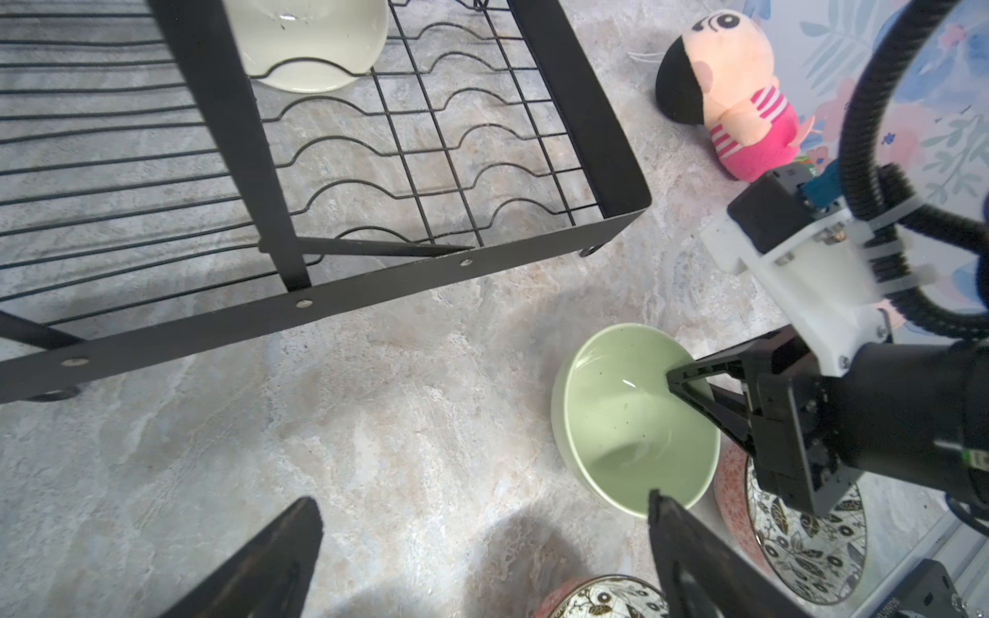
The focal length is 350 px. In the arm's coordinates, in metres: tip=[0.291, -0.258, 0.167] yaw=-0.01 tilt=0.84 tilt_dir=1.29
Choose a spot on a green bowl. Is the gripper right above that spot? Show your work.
Green bowl: at (636, 443)
Going straight down, the gripper lands at: (422, 469)
Error right in the image ~ 0.160 m
Error up in the image ~ 0.016 m
Image right, in the arm's axes = (cos(yaw), sin(yaw)) = (cos(-0.01), sin(-0.01)) = (1.000, -0.010)
Image up, in the arm's axes = (-sin(yaw), cos(yaw)) = (0.010, 1.000)
Move = error right * image right + error up * image up = 0.160 * (1.000, -0.010) + 0.016 * (0.010, 1.000) = (0.160, 0.014) m
Target = tip + move = (0.291, -0.258) + (0.160, 0.014) = (0.451, -0.244) m
Distance to move = sqrt(0.160**2 + 0.014**2) = 0.161 m
Lined up (within 0.02 m)? 0.161 >= 0.02, so no
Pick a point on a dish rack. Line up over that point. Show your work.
Dish rack: at (218, 209)
Going straight down, the gripper lands at: (422, 469)
Error right in the image ~ -0.150 m
Error up in the image ~ 0.159 m
Image right, in the arm's axes = (cos(yaw), sin(yaw)) = (cos(-0.01), sin(-0.01)) = (1.000, -0.010)
Image up, in the arm's axes = (-sin(yaw), cos(yaw)) = (0.010, 1.000)
Move = error right * image right + error up * image up = -0.150 * (1.000, -0.010) + 0.159 * (0.010, 1.000) = (-0.148, 0.161) m
Target = tip + move = (0.291, -0.258) + (-0.148, 0.161) = (0.143, -0.097) m
Distance to move = sqrt((-0.148)**2 + 0.161**2) = 0.219 m
Lined up already (within 0.02 m)? 0.219 >= 0.02, so no
